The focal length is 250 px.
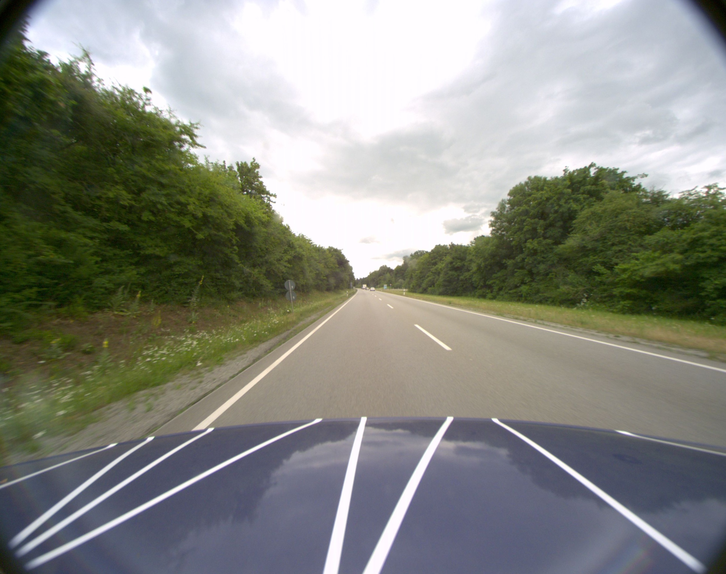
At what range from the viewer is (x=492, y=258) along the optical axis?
3410 centimetres

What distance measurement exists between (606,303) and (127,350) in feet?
83.3

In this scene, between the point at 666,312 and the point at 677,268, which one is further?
the point at 666,312

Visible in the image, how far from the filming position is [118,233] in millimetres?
7670

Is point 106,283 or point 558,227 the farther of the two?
point 558,227

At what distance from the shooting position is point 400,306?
20655mm

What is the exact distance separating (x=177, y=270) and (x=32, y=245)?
16.8 ft

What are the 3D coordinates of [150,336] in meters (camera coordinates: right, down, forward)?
(-6.85, 1.48, 8.16)

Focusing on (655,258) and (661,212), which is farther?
(661,212)

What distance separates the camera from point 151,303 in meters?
9.97

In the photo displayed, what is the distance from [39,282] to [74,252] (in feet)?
3.25

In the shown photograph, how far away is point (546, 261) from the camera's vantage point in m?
24.3

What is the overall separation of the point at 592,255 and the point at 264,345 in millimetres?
24137

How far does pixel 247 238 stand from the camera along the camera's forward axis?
14.7 m

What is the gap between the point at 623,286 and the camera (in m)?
15.8

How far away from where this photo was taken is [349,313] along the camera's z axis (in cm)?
1620

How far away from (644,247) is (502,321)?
50.0 ft

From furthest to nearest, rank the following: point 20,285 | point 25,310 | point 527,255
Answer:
point 527,255
point 20,285
point 25,310

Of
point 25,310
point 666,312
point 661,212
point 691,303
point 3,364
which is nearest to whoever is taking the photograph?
point 3,364

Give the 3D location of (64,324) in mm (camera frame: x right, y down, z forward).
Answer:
(-7873, 915, 6702)

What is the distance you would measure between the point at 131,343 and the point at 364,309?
12772mm

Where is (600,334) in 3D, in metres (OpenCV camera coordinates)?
(7.33, 1.38, 7.93)

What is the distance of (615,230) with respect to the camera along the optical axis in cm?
1818
